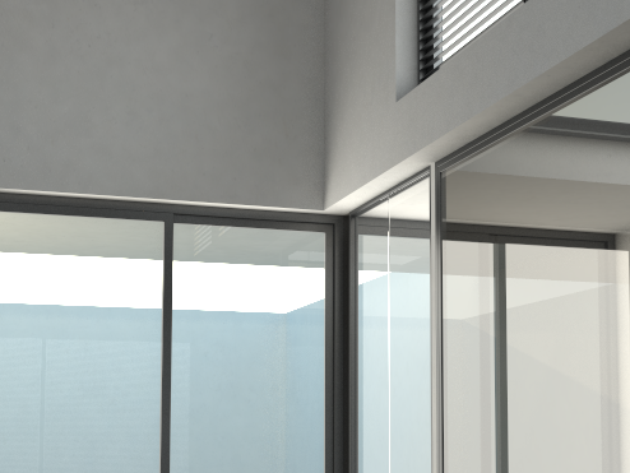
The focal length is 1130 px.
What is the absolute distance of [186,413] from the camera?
612 centimetres

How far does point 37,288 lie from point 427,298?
2.09 meters

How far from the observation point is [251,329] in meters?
6.30

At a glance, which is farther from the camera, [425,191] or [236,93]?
[236,93]

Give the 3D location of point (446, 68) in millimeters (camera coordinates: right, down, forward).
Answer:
(558, -706, 4815)

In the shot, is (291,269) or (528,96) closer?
(528,96)

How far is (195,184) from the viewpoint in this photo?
6.21 meters

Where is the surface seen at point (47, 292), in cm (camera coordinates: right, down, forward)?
(-139, 30, 599)

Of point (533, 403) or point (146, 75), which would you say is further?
point (146, 75)

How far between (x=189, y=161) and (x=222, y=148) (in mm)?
201

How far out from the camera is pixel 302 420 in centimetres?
630

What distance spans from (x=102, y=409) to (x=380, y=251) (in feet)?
5.52

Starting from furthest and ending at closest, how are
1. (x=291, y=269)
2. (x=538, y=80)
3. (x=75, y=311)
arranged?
(x=291, y=269)
(x=75, y=311)
(x=538, y=80)

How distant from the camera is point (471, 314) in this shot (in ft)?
15.7

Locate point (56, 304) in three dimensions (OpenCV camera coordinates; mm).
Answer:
(-1349, 358, 5996)

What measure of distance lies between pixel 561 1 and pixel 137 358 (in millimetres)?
3175

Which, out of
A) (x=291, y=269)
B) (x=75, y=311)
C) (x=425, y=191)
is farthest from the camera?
(x=291, y=269)

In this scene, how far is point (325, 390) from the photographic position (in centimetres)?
636

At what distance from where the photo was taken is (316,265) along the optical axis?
6475mm

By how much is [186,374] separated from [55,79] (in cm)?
170

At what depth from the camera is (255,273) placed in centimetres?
636

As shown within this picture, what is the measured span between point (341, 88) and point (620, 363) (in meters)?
2.97

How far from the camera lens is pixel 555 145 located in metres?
4.17
